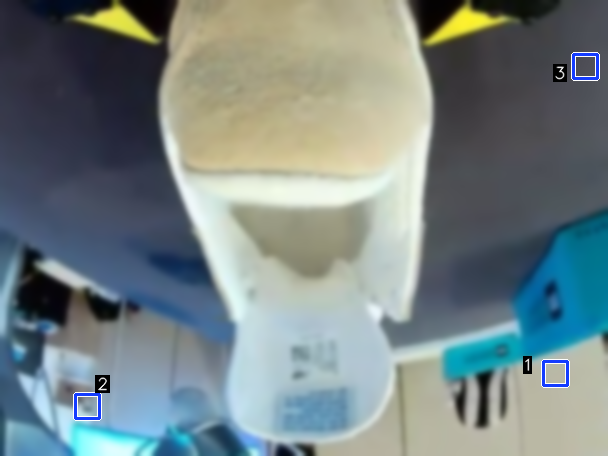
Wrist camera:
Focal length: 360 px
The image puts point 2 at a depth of 93.9 inches.
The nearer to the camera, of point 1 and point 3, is point 3.
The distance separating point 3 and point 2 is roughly 136.3 inches.
